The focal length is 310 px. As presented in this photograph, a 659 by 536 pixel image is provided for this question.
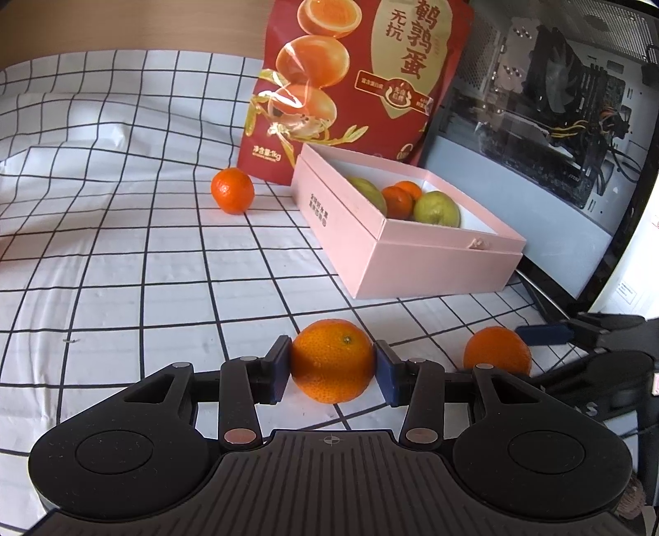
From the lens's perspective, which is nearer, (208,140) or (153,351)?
(153,351)

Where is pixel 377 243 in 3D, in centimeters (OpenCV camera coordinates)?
(3.2, -1.9, 20.6)

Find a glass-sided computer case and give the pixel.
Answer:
[536,124]

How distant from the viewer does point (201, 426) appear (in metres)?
0.120

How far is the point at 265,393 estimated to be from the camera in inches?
3.76

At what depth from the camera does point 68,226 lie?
0.199 m

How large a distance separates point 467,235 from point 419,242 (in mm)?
52

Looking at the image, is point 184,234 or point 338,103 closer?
point 184,234

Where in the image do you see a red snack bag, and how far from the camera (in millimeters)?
(354, 83), 328 millimeters

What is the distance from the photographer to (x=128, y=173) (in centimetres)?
29.7

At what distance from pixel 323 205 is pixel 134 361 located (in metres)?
0.205

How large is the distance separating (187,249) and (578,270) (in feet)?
1.259

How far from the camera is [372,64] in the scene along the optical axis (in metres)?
0.318

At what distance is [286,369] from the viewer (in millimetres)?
120

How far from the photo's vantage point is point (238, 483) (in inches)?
1.80

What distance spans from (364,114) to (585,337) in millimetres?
341

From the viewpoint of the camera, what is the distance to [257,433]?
61 millimetres

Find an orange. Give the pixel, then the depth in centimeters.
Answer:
(333, 360), 12.5 centimeters

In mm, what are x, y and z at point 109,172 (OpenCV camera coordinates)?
(-259, -117, 280)

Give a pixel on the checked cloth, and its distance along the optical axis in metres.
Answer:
(124, 248), 0.203 metres

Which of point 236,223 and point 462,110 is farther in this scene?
point 462,110
